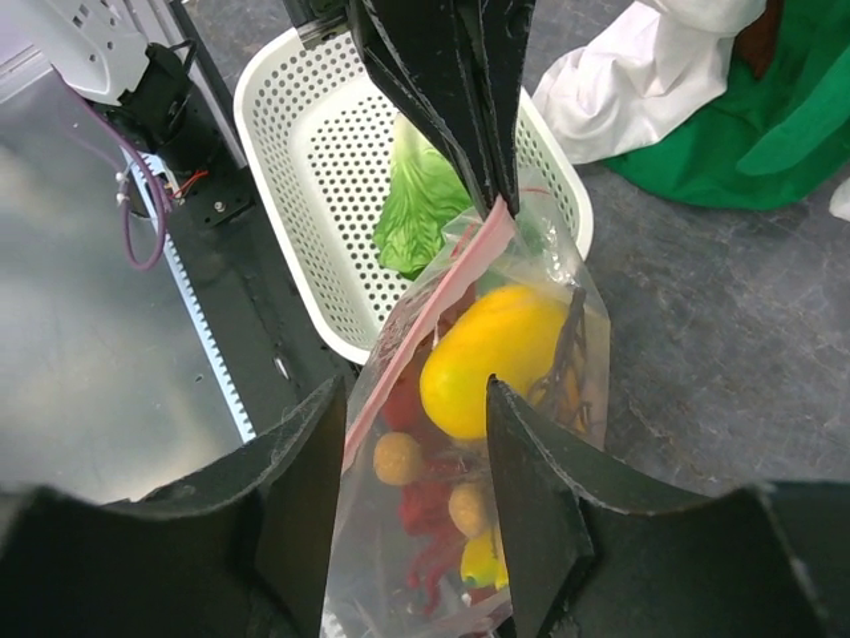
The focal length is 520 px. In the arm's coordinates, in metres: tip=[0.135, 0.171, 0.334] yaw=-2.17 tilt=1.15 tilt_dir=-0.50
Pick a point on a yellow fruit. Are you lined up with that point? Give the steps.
Yellow fruit: at (502, 338)
Going straight down, the gripper lands at: (461, 421)
Error right in the image ≈ 0.020 m
Error up in the image ≈ 0.036 m
Image right, in the arm's axes = (cos(yaw), sin(yaw)) = (cos(-2.17), sin(-2.17)) = (-0.564, -0.826)
Image up, in the arm's axes = (-sin(yaw), cos(yaw)) = (0.826, -0.564)
Move = error right · image right + error up · image up = 0.020 · (-0.564, -0.826) + 0.036 · (0.826, -0.564) = (0.018, -0.037) m
Target = tip + move = (0.135, 0.171) + (0.018, -0.037) = (0.153, 0.134) m
Length of the move = √(0.018² + (-0.037)²) = 0.041 m
Lined up (within 0.02 m)? 0.041 ≥ 0.02, so no
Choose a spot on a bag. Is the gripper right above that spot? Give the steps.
Bag: at (506, 305)
Going straight down, the gripper lands at: (461, 421)
Error right in the image ≈ 0.023 m
Error up in the image ≈ 0.051 m
Image right, in the arm's axes = (cos(yaw), sin(yaw)) = (cos(-2.17), sin(-2.17)) = (-0.564, -0.826)
Image up, in the arm's axes = (-sin(yaw), cos(yaw)) = (0.826, -0.564)
Move = error right · image right + error up · image up = 0.023 · (-0.564, -0.826) + 0.051 · (0.826, -0.564) = (0.029, -0.048) m
Target = tip + move = (0.135, 0.171) + (0.029, -0.048) = (0.164, 0.123) m
Length of the move = √(0.029² + (-0.048)²) = 0.056 m
Lined up (within 0.02 m)? 0.056 ≥ 0.02, so no
